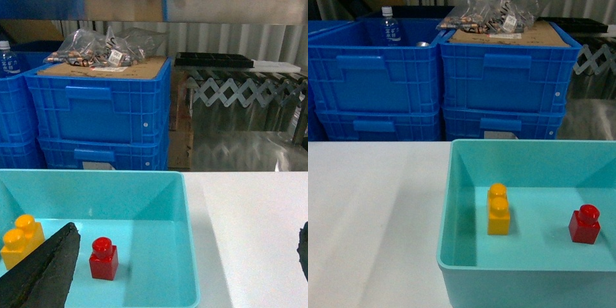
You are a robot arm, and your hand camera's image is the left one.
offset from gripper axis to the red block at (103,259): 8.9 cm to the left / 21.6 cm down.
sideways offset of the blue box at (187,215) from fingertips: 2.1 cm to the right.
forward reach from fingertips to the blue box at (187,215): 18.2 cm.
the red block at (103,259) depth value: 35.2 cm.
